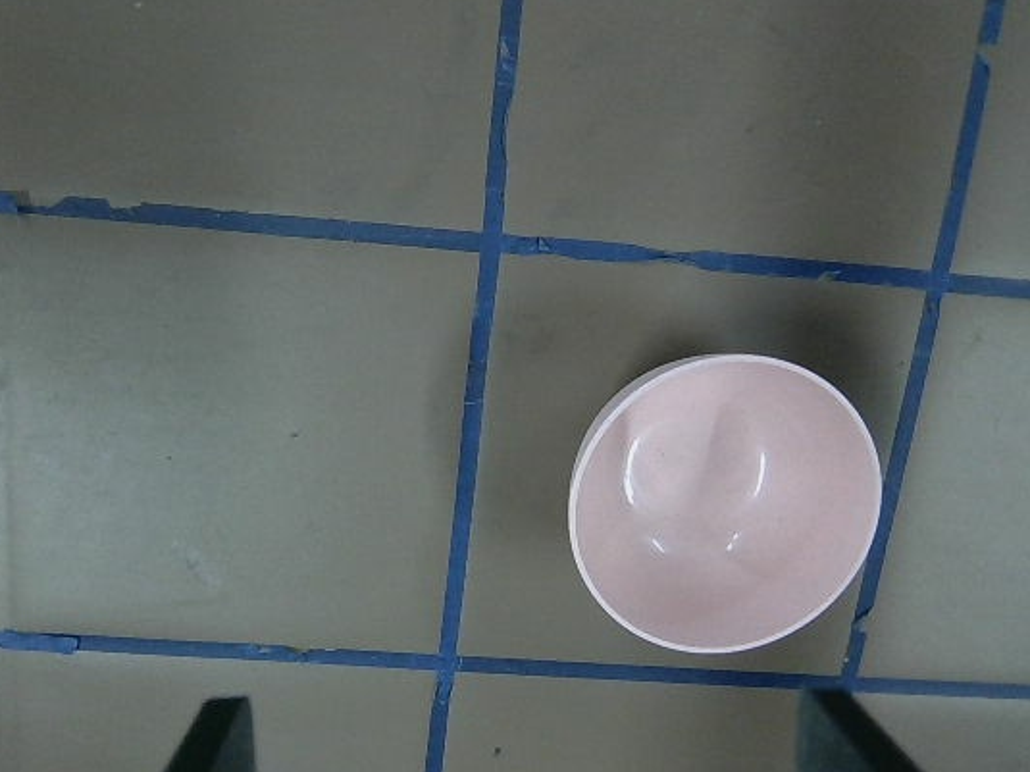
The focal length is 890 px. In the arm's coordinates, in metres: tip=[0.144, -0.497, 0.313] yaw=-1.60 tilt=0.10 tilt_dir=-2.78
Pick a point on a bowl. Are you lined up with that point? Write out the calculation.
Bowl: pixel (724, 499)
Where the gripper would land: (453, 390)
Error right in the picture ~ 0.147 m
Error up in the picture ~ -0.065 m
Picture right, in the arm's axes = (cos(yaw), sin(yaw)) = (cos(-1.60), sin(-1.60)) = (-0.029, -1.000)
Picture up, in the arm's axes = (-sin(yaw), cos(yaw)) = (1.000, -0.029)
Move = error right * picture right + error up * picture up = 0.147 * (-0.029, -1.000) + (-0.065) * (1.000, -0.029) = (-0.069, -0.145) m
Target = tip + move = (0.144, -0.497) + (-0.069, -0.145) = (0.075, -0.642) m
Length of the move = sqrt((-0.069)**2 + (-0.145)**2) = 0.161 m
Lined up (within 0.02 m)? 0.161 >= 0.02, so no
